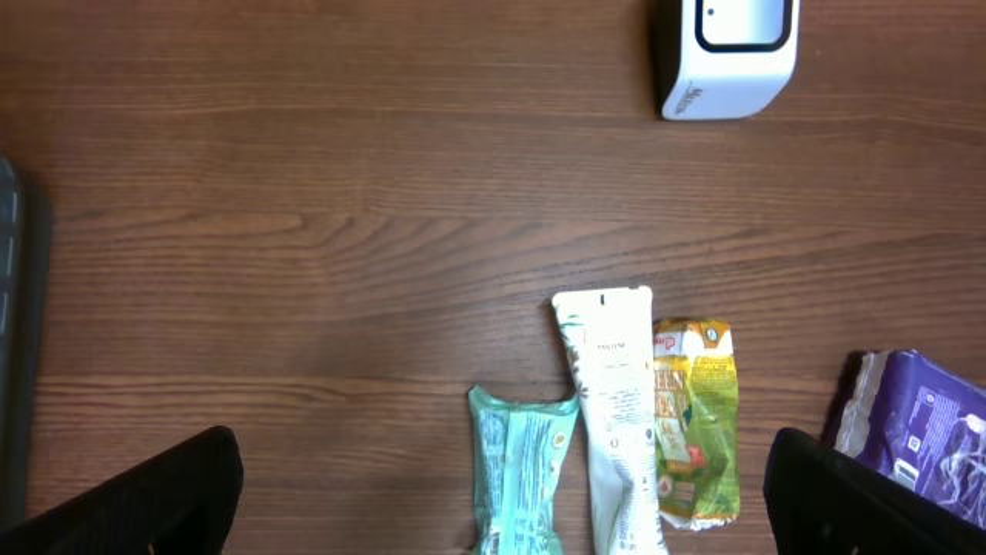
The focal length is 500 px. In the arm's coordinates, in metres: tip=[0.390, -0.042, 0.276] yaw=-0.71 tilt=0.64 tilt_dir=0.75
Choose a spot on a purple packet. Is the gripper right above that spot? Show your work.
Purple packet: at (912, 424)
Where the gripper would land: (462, 391)
Offset right in the image ≈ 0.302 m
Offset up in the image ≈ -0.020 m
Image right, in the arm's axes = (cos(yaw), sin(yaw)) = (cos(-0.71), sin(-0.71)) = (0.758, -0.652)
Image up, in the arm's axes = (-sin(yaw), cos(yaw)) = (0.652, 0.758)
Move = offset right × image right + offset up × image up = 0.302 × (0.758, -0.652) + (-0.020) × (0.652, 0.758) = (0.216, -0.212) m
Goal = tip + move = (0.390, -0.042) + (0.216, -0.212) = (0.606, -0.254) m
Length of the move = √(0.216² + (-0.212)²) = 0.303 m
Lined up (within 0.02 m)? 0.303 ≥ 0.02, so no
